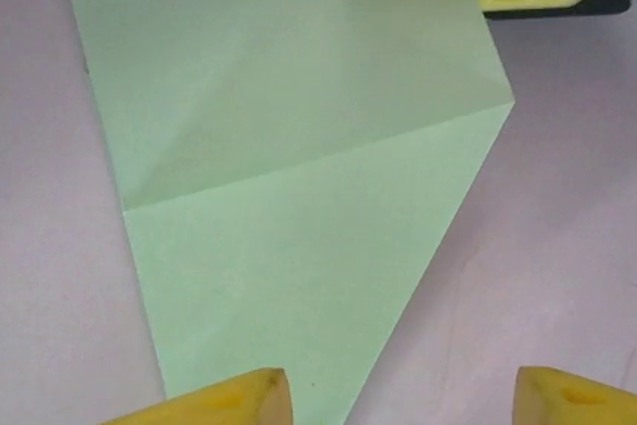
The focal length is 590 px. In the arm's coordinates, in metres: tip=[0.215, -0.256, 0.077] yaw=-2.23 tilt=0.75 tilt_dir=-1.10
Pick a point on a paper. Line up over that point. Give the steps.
Paper: pixel (300, 121)
Where the gripper would land: (316, 367)
Error right in the image ≈ -0.006 m
Error up in the image ≈ 0.062 m
Image right, in the arm's axes = (cos(yaw), sin(yaw)) = (cos(-2.23), sin(-2.23)) = (-0.612, -0.790)
Image up, in the arm's axes = (-sin(yaw), cos(yaw)) = (0.790, -0.612)
Move = error right * image right + error up * image up = -0.006 * (-0.612, -0.790) + 0.062 * (0.790, -0.612) = (0.053, -0.033) m
New position = tip + move = (0.215, -0.256) + (0.053, -0.033) = (0.268, -0.289) m
Length of the move = sqrt(0.053^2 + (-0.033)^2) = 0.062 m
Lined up to begin with (within 0.02 m)? 0.062 >= 0.02, so no
